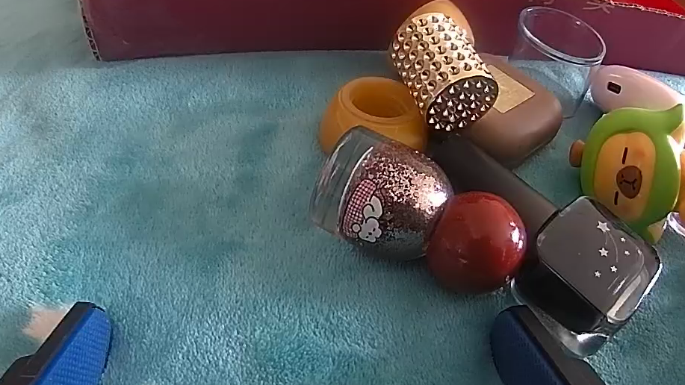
Starting a slow upward pan at the bottom of the picture, which would a viewer see before the other: the black star-printed bottle @ (591,274) or the studded gold cylinder @ (445,73)?
A: the studded gold cylinder B: the black star-printed bottle
Answer: B: the black star-printed bottle
Were the green capybara toy swapped with the dark red ball, would the green capybara toy move toward the right side of the frame?
A: yes B: no
Answer: B: no
Hit the dark red ball from its right side, as seen in the image: would it move toward the picture's middle?
A: yes B: no
Answer: A: yes
Turned a quarter turn clockwise, would the glitter bottle @ (378,192) sit above the green capybara toy in the picture?
A: no B: yes
Answer: B: yes
